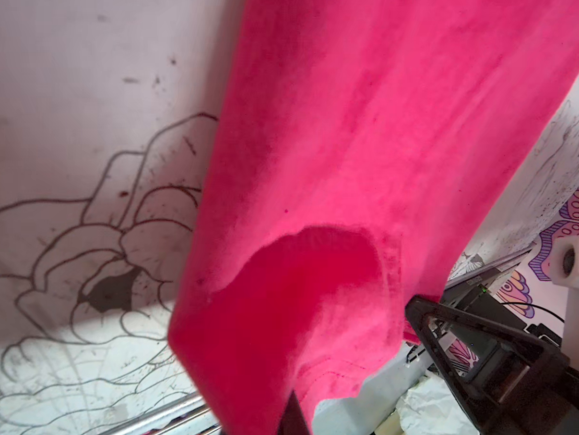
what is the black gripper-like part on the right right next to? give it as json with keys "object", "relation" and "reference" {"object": "black gripper-like part", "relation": "next to", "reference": "pink fabric"}
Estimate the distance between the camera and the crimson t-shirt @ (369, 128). 3.4 in
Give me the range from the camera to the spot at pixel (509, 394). 8.6 in
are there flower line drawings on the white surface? yes, there are
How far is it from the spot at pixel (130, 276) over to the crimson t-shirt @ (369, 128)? 3.0 in
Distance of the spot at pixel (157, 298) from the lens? 3.9 in
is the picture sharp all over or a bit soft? a bit soft, especially near the bottom
